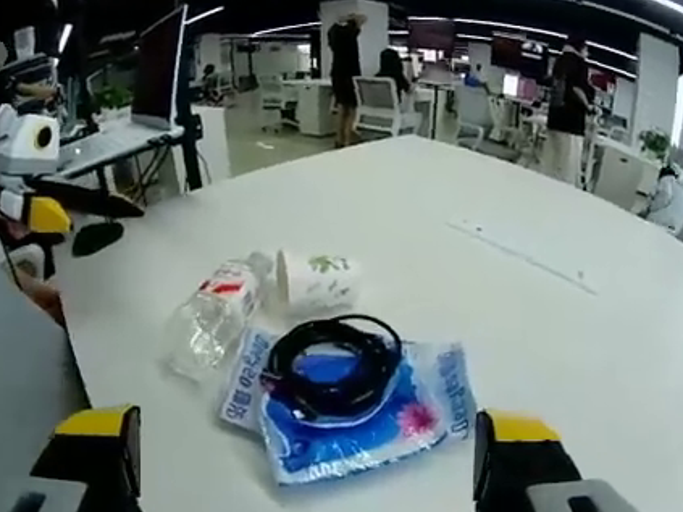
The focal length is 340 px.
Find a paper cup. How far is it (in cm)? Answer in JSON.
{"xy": [314, 283], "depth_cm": 33.8}
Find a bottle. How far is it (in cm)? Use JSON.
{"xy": [207, 323], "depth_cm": 30.4}
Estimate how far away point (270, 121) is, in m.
4.44
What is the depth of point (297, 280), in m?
0.33
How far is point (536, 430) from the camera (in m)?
0.07
